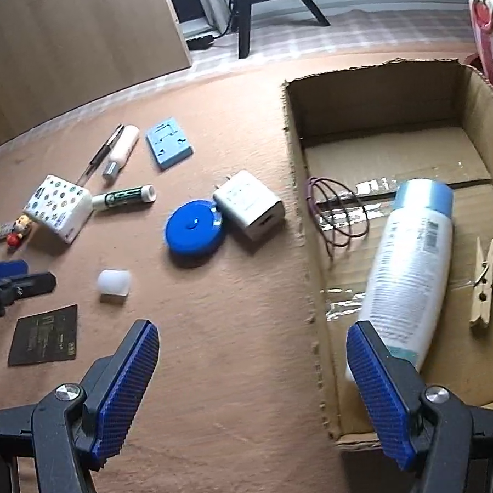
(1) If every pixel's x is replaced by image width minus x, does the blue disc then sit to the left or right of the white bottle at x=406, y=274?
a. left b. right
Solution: b
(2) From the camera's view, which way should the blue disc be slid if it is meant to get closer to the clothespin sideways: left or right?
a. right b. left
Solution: a
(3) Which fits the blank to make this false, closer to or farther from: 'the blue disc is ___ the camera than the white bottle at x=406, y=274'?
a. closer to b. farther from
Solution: a
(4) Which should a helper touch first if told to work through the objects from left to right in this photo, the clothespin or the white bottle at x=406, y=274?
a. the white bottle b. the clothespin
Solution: a
